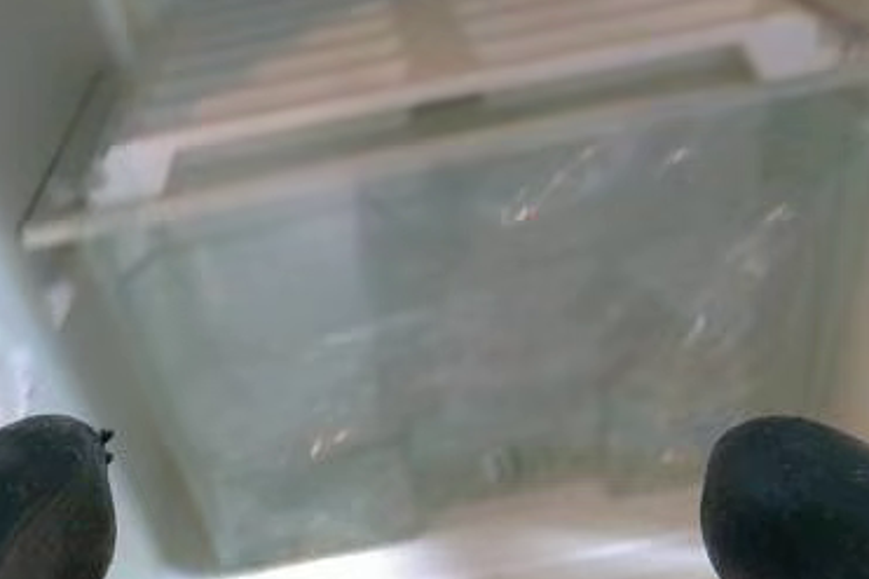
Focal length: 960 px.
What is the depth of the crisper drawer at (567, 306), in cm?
45.3
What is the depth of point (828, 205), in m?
0.434
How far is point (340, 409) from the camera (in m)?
0.481
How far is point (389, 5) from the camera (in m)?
0.498
